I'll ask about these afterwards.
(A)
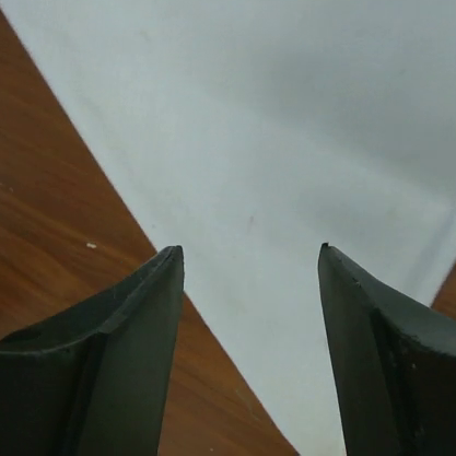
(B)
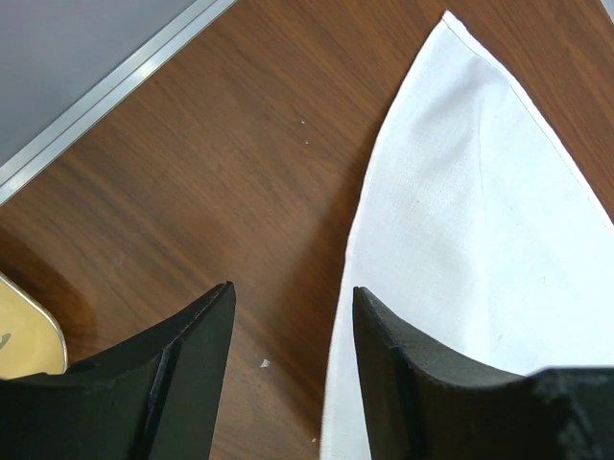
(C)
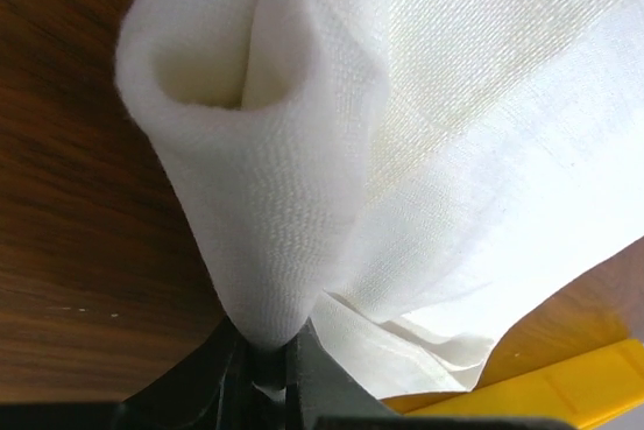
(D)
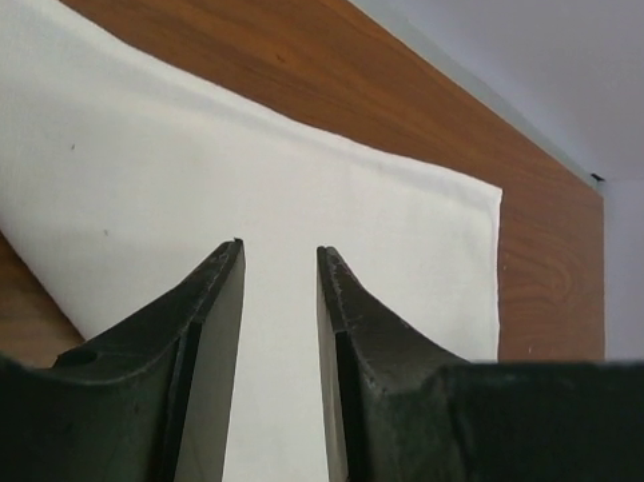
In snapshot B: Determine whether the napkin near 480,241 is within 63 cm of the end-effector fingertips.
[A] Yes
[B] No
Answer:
[A]
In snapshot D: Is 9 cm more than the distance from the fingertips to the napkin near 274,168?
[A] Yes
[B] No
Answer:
[B]
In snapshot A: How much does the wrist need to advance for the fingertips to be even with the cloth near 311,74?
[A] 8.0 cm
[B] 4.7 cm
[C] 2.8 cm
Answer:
[A]
